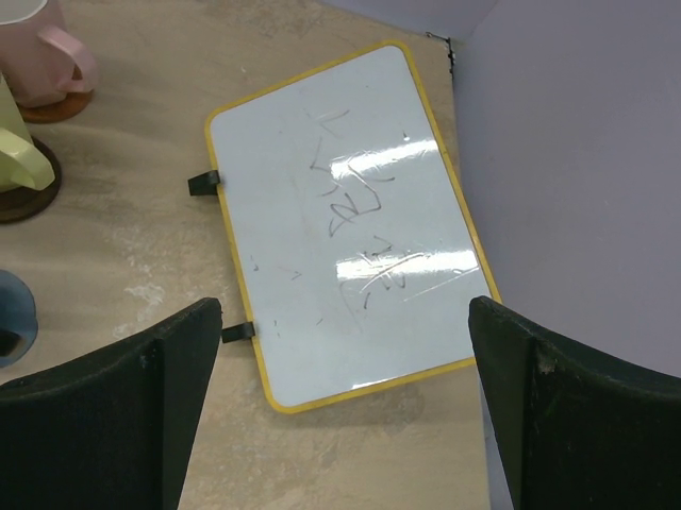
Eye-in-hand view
1. If you read the photo like a line of Hebrew text, does the cream-green mug come before or after the middle? Return JSON.
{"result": "after"}
2. Someone sharing the camera's viewpoint is told to glance toward the cream-green mug. With 12 o'clock straight ahead, should they glance nearer 3 o'clock or 9 o'clock? Return JSON.
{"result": "9 o'clock"}
